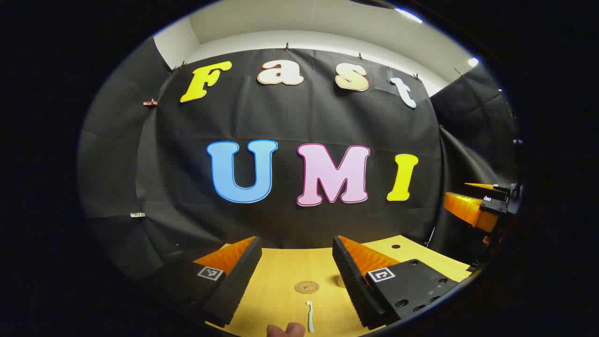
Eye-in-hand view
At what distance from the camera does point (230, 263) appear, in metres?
Measured from the camera, point (230, 263) is 0.085 metres away.
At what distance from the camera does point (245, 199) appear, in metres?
Measured from the camera, point (245, 199) is 0.631 metres away.
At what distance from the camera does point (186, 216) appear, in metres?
Measured from the camera, point (186, 216) is 0.586 metres away.
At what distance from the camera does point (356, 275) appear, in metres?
Measured from the camera, point (356, 275) is 0.070 metres away.
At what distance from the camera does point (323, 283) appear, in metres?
Measured from the camera, point (323, 283) is 0.409 metres away.
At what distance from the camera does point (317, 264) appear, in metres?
Measured from the camera, point (317, 264) is 0.564 metres away.
